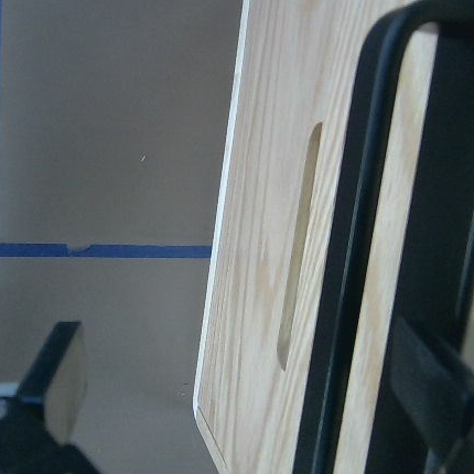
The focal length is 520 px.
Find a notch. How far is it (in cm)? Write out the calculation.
Location: (301, 247)
Endpoints: (280, 365), (316, 123)
Size in pixels = sqrt((316 - 280)^2 + (365 - 123)^2) = 245 px
Actual size ≈ 12.1 cm
Depth = focal length * actual size / size in pixels = 520 * 12.1 / 245 = 25.7 cm
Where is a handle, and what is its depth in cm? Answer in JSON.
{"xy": [356, 268], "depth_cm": 14.0}
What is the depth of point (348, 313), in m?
0.141
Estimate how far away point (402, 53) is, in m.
0.134
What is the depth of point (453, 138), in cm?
13.9
